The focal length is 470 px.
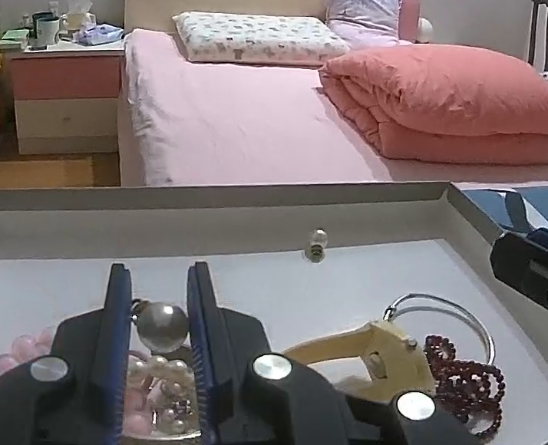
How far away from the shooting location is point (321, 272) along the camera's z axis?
286 millimetres

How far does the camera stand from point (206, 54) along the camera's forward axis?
5.284 ft

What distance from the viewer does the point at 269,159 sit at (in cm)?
109.6

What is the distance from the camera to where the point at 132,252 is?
0.874 ft

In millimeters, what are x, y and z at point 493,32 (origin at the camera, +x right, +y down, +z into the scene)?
(1435, -1096, 2559)

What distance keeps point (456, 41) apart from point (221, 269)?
271.5 cm

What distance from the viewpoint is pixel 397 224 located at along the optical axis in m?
0.330

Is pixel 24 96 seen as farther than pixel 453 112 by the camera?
Yes

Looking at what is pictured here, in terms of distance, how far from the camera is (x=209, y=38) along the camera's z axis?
5.279ft

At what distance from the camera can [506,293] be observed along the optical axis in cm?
28.2

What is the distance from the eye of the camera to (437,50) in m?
1.304

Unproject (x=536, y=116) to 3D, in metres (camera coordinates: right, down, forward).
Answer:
(0.786, -0.271, 1.202)

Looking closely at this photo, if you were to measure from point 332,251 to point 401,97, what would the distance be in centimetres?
90.2

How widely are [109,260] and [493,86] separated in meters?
1.220

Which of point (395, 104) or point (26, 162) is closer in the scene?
point (395, 104)

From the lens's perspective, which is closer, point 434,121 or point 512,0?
point 434,121

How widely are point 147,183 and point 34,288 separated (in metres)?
0.805

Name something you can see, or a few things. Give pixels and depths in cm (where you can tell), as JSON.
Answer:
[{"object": "shallow grey tray", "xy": [470, 211], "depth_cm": 32.2}, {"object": "pink bed", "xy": [238, 131], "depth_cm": 119.4}, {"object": "yellow bangle", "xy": [352, 347]}, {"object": "thin silver hoop", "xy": [442, 308]}, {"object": "silver ball pendant", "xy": [161, 327], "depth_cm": 11.8}, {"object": "nightstand", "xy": [66, 92], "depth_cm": 165.1}]
